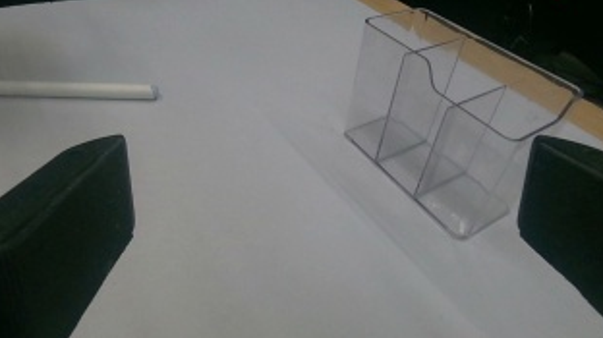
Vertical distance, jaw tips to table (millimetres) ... 144
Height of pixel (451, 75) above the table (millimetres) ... 68
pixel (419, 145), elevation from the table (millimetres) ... 44
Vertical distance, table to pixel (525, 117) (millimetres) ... 72
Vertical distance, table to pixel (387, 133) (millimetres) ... 34
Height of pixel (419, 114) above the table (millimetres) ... 66
